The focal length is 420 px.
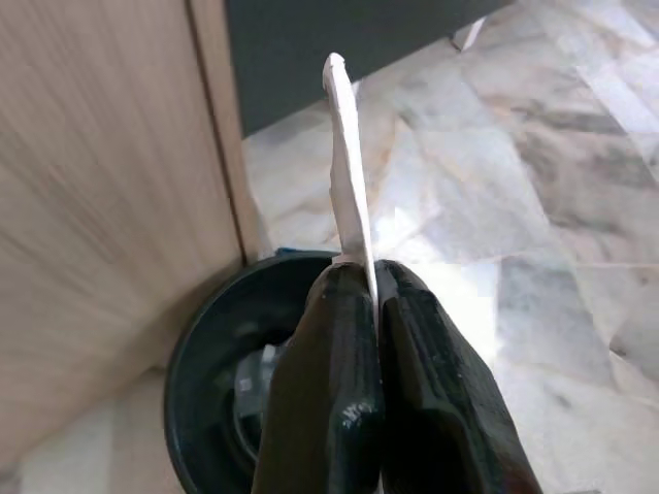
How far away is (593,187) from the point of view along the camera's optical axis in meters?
0.91

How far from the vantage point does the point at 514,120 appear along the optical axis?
3.163 ft

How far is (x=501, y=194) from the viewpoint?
87.9cm

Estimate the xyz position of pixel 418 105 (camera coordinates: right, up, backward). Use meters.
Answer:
(0.202, 0.323, -0.951)

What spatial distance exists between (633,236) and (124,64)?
3.286 feet

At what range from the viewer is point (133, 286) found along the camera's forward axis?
374mm

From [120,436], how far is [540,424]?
662 millimetres

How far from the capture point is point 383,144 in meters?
0.90

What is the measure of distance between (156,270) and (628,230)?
936 millimetres

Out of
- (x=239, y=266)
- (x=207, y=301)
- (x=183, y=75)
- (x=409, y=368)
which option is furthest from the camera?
(x=239, y=266)

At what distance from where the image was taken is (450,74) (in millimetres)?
999

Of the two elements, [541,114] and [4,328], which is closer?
[4,328]

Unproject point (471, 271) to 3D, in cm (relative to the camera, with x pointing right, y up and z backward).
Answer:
(27.3, -4.8, -79.8)

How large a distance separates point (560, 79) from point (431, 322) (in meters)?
1.20

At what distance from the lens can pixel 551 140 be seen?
3.119 ft

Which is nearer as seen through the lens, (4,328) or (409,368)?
(409,368)

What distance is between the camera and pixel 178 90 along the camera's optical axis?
0.24 meters

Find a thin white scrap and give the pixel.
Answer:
(349, 166)
